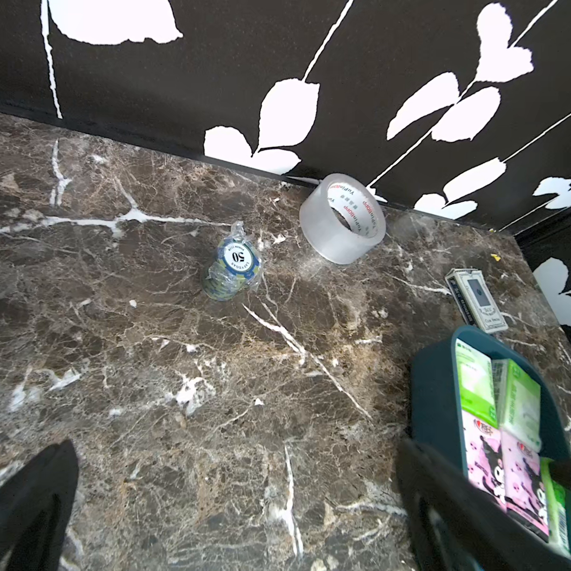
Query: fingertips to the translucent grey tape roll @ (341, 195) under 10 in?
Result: no
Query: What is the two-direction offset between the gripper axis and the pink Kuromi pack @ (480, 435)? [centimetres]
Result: It's 21.9 cm to the right and 16.7 cm down.
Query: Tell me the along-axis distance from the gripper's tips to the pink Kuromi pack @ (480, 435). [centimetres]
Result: Close to 13.9 cm.
